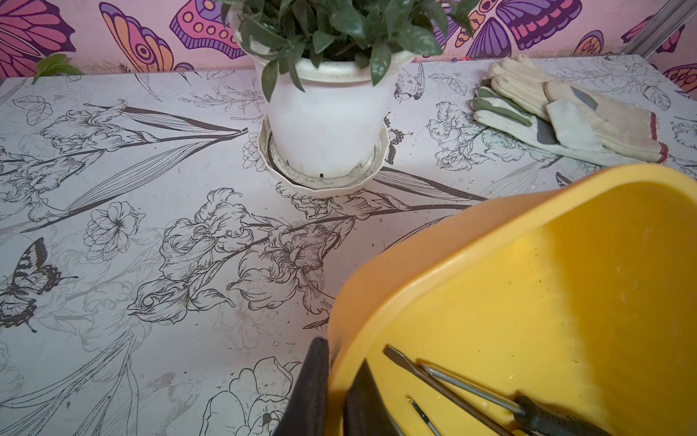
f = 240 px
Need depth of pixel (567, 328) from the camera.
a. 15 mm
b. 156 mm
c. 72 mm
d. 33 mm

b

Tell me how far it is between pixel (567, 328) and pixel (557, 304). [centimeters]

1.8 cm.

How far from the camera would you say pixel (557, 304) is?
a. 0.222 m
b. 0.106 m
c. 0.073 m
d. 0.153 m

d

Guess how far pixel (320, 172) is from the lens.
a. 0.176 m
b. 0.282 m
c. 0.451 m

b

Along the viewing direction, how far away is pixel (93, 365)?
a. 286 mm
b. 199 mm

b

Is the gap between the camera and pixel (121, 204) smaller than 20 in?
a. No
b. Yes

b

